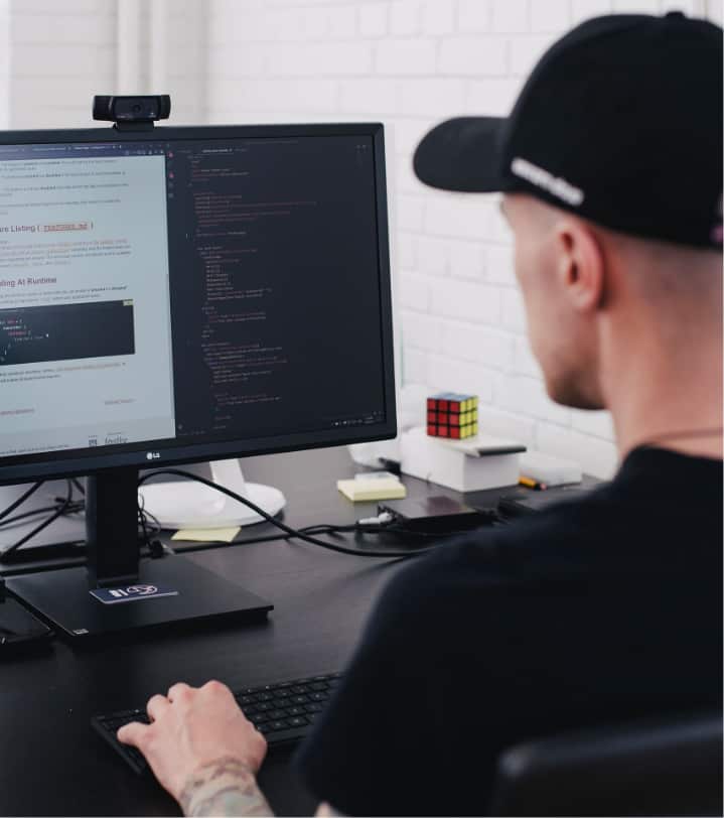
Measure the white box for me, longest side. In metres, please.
Judging from the image, the white box is about 0.17 meters long.

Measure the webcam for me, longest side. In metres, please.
Judging from the image, the webcam is about 0.09 meters long.

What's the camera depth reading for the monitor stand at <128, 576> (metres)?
Looking through the camera, the monitor stand at <128, 576> is about 2.42 meters away.

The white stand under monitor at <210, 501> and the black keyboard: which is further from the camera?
Comparing how far the white stand under monitor at <210, 501> and the black keyboard are from the camera, the farther is the white stand under monitor.

